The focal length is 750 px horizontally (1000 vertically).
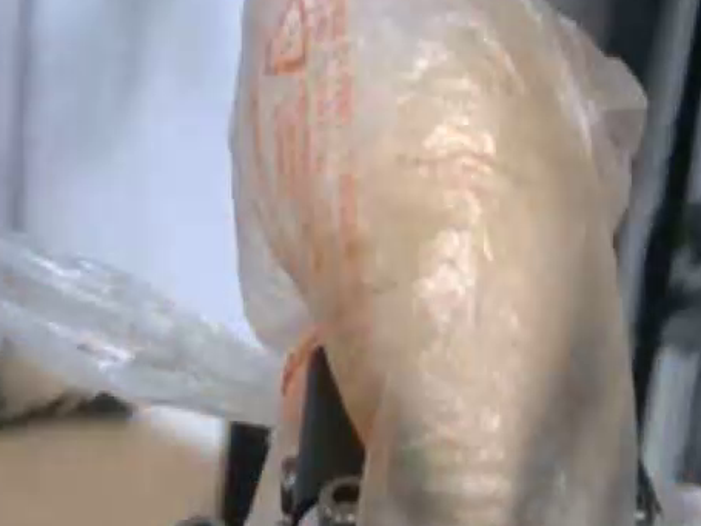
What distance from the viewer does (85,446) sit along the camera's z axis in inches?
19.70

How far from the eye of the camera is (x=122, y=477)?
1.558ft

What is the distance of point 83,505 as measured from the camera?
1.449 ft

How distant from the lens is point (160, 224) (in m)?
0.79

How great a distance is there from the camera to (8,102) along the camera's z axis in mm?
848
